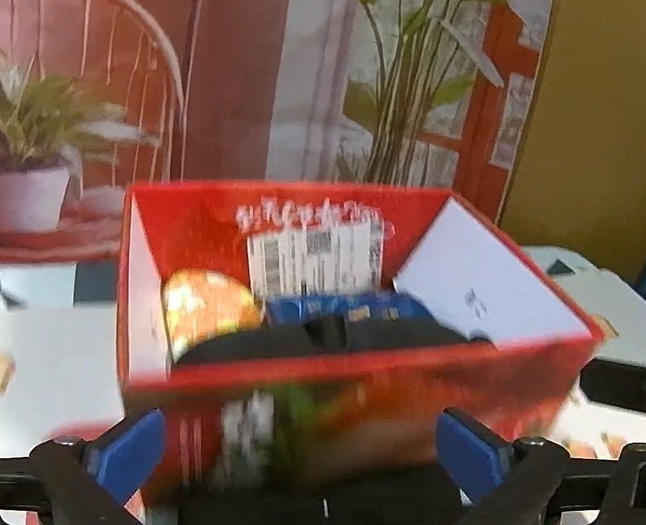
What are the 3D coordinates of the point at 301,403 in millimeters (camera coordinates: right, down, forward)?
(-10, 66, 231)

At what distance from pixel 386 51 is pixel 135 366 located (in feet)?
1.668

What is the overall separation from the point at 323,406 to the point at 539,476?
16.7 centimetres

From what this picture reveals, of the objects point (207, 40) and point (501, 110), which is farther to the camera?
point (501, 110)

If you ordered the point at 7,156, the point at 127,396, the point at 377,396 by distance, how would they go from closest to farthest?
the point at 127,396 → the point at 377,396 → the point at 7,156

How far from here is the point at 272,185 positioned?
40.2 centimetres

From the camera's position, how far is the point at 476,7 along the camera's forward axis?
574mm

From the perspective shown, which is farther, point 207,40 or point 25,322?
point 207,40

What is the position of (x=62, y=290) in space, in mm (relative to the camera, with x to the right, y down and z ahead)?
(-252, 25, 441)

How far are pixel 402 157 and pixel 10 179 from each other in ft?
1.659

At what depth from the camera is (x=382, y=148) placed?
2.141 ft

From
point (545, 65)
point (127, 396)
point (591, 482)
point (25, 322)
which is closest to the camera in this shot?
point (591, 482)

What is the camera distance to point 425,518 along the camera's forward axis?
0.243 meters

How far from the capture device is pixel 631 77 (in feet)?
1.991

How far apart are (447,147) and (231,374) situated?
1.812 ft

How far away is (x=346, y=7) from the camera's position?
0.538 metres

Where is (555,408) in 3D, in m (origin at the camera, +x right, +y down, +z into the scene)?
(0.164, 0.100, 0.315)

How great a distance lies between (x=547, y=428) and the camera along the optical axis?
330mm

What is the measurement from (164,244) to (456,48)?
17.82 inches

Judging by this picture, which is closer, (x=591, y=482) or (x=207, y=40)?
(x=591, y=482)

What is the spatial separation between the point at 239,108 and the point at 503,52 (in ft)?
1.202

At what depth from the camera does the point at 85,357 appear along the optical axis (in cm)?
36.6

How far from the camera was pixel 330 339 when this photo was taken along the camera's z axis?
1.032 ft
